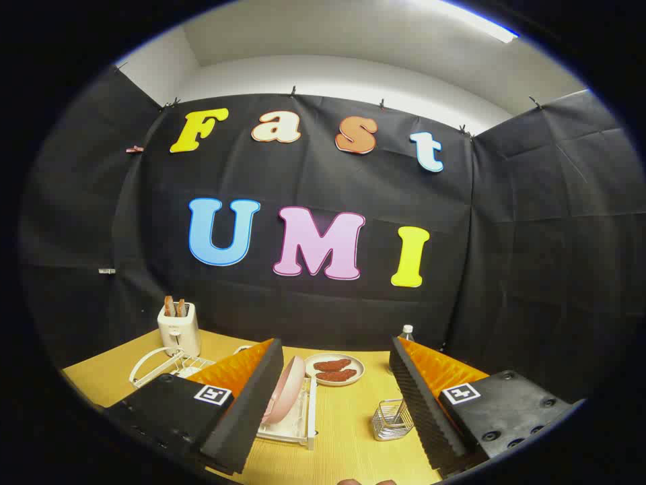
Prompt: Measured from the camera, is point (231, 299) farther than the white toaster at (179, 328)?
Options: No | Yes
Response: Yes

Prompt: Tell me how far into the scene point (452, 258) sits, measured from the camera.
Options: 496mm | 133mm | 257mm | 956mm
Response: 956mm

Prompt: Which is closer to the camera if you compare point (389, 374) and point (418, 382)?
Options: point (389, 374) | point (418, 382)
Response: point (418, 382)

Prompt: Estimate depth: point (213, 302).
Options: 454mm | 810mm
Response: 810mm

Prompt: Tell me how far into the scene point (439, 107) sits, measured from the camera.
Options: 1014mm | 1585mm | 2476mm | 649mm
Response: 1014mm

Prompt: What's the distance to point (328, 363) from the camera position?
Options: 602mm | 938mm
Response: 602mm

